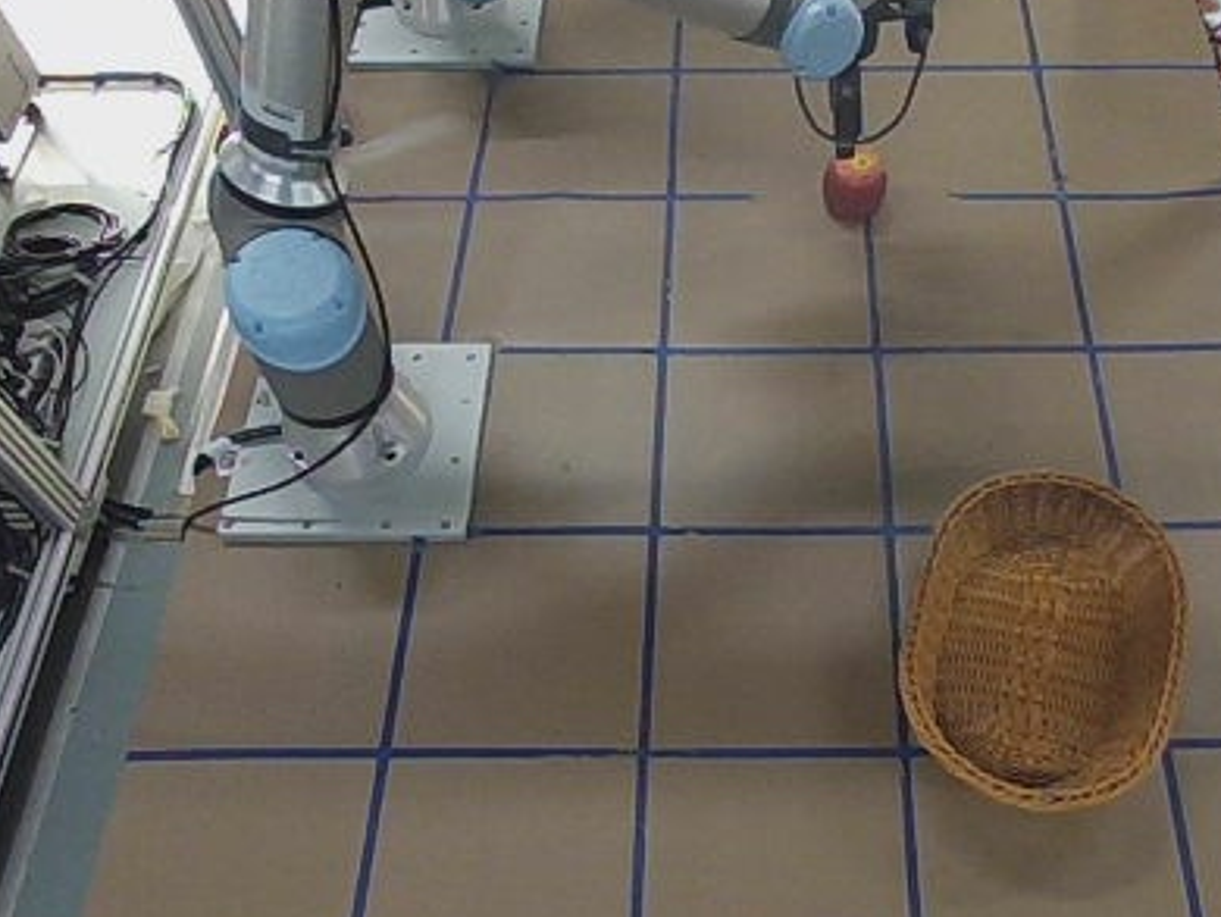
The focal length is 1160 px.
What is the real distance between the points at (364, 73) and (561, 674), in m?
0.927
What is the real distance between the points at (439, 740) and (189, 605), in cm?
30.5
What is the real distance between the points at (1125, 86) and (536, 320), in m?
0.840
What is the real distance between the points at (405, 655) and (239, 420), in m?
0.357
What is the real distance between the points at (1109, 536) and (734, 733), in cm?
41.2
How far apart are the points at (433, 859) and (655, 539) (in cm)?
37.6
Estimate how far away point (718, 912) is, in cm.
99.3
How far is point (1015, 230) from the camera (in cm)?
139.3
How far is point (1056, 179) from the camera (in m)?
1.437
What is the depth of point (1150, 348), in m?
1.301
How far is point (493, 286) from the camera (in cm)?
134.8
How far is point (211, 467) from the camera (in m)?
1.213
